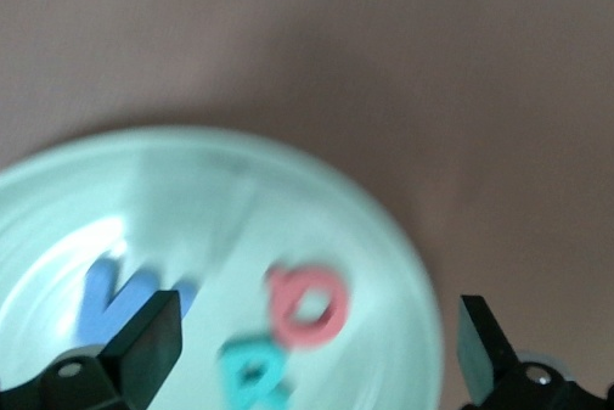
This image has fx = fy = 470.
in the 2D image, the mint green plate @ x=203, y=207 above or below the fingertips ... Above
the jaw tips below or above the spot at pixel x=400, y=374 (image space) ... Above
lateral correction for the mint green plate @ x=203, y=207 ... Left: 4 cm
